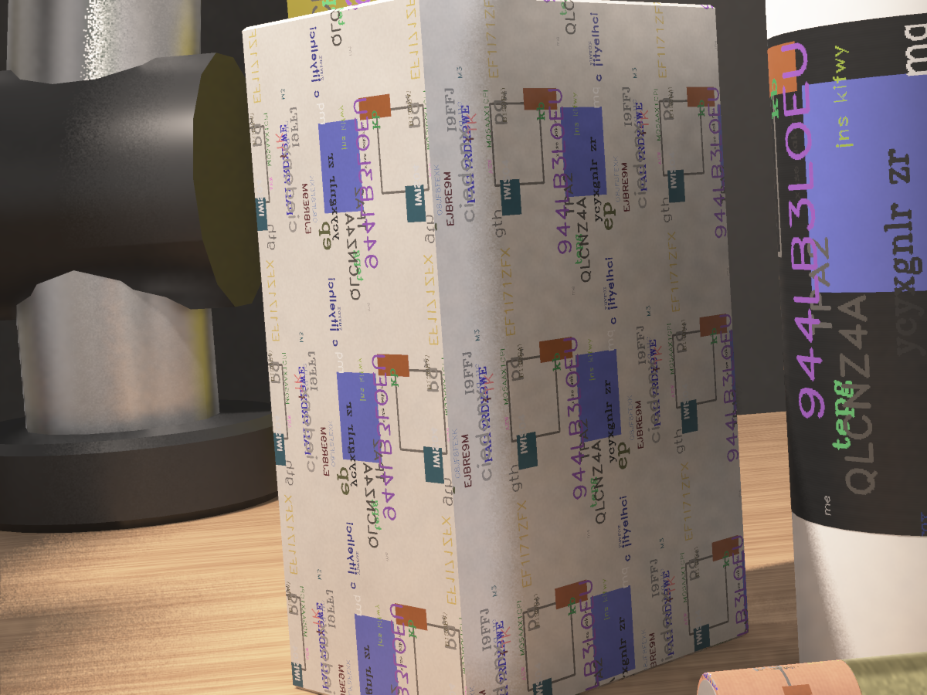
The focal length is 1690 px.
Between the box at (x=497, y=342) and pixel (x=263, y=495), the one that comes first in depth is the box at (x=497, y=342).
Along the camera's viewing axis, pixel (x=354, y=447) is 39.4 cm out.
Depth-wise, of pixel (x=684, y=474) and pixel (x=137, y=222), the nearer is pixel (x=684, y=474).
The depth of pixel (x=195, y=628) is 49.0 cm.
